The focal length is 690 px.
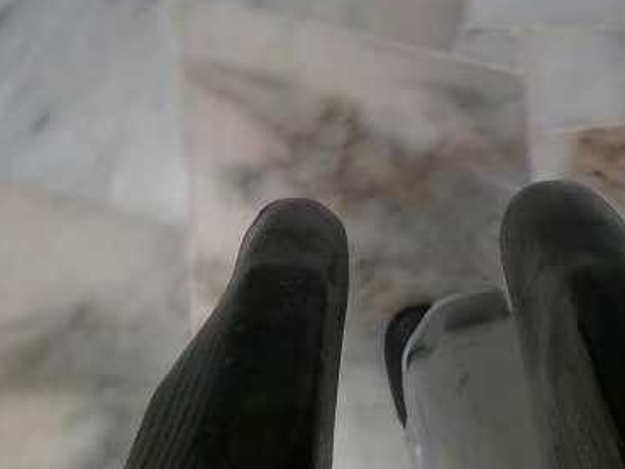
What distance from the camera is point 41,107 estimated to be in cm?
66.2

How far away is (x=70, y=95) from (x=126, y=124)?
60 millimetres

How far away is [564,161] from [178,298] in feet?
1.233

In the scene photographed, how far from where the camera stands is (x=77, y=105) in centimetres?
65.8

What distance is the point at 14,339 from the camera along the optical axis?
2.188ft

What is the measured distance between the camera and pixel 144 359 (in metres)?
0.654

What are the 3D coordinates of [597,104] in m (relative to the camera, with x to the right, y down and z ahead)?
(0.263, -0.120, 0.610)

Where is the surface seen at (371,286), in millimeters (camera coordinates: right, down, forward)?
(55, 47, 629)

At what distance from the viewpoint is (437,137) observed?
622 millimetres

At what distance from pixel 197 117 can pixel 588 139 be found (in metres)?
0.362

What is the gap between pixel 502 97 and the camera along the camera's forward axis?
61.7cm

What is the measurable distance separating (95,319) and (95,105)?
0.197 meters

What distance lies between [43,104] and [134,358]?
0.250m

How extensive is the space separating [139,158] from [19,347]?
20.6cm

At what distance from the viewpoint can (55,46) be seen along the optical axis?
2.161 ft

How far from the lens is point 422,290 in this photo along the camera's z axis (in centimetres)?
62.4

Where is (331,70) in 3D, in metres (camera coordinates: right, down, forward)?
(0.018, -0.152, 0.631)

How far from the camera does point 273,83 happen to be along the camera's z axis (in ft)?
2.088
